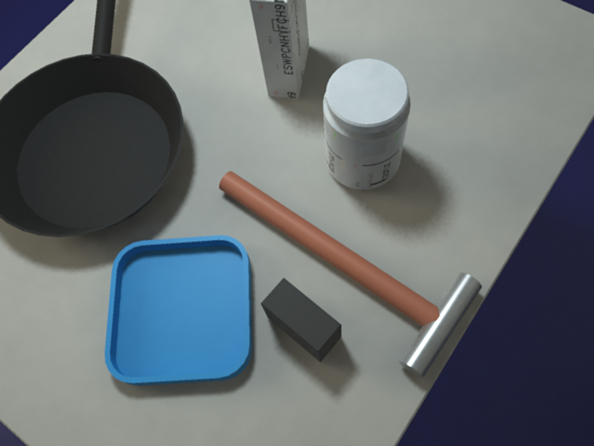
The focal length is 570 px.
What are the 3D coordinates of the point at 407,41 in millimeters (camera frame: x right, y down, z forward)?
(140, -230, 718)

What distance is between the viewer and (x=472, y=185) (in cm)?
63.3

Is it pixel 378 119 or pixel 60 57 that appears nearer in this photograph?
pixel 378 119

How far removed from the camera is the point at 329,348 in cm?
55.5

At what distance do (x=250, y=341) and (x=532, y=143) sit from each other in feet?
1.269

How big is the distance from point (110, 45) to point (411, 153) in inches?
15.42

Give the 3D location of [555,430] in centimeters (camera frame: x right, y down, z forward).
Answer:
(57.9, 46.3, 126.9)

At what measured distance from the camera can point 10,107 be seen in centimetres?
67.8

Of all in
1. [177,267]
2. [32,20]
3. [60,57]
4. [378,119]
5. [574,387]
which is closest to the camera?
[378,119]

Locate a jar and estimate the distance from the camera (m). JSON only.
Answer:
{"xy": [365, 123], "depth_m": 0.523}

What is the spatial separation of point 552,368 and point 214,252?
1027 mm

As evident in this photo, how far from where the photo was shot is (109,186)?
66.1 cm

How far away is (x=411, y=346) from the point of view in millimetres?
549

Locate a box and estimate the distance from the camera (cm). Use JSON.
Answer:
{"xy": [302, 320], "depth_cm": 53.0}

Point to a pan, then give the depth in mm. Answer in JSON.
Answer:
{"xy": [86, 140], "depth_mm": 689}

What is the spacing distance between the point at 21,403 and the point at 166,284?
0.606 feet

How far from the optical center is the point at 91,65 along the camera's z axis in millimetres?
694

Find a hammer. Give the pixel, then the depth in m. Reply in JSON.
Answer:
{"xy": [368, 276], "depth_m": 0.574}

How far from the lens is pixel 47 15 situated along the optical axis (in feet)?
6.147

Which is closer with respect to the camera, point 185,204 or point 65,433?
point 65,433

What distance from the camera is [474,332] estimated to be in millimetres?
1366
